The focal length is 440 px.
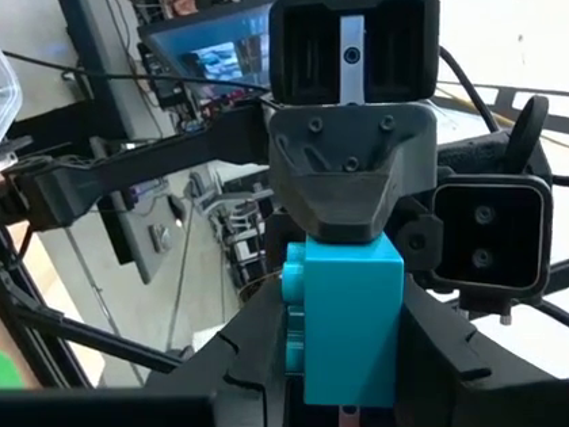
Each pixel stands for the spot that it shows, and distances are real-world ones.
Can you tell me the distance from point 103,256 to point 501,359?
307.0 centimetres

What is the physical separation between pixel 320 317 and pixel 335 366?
0.011m

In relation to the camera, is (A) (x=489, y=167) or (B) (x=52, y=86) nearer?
(A) (x=489, y=167)

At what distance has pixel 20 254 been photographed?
1.973 feet

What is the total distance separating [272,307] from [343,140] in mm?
77

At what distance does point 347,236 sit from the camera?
92 millimetres

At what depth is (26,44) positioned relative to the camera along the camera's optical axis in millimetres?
2699

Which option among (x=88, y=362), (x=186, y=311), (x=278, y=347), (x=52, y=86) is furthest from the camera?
(x=186, y=311)

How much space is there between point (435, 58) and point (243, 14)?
2.580 ft

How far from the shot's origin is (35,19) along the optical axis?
2930 millimetres

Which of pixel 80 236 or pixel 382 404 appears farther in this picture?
pixel 80 236

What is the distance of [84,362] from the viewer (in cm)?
70.1

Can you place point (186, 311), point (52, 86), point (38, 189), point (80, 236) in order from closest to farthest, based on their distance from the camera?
point (38, 189) → point (80, 236) → point (52, 86) → point (186, 311)

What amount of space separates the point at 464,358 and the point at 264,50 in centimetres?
105.8

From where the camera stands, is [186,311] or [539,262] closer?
[539,262]

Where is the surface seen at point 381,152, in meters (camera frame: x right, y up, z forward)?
(0.032, 0.020, 0.145)

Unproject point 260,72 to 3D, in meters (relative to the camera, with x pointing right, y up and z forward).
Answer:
(-0.062, 0.370, 1.157)

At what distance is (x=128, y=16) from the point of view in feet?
3.825

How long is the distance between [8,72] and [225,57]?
60.0 centimetres

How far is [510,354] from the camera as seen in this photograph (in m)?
0.066

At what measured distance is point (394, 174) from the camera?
130 mm

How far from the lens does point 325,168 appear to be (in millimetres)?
145

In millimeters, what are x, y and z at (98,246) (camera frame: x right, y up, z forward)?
(-1209, -211, 2853)
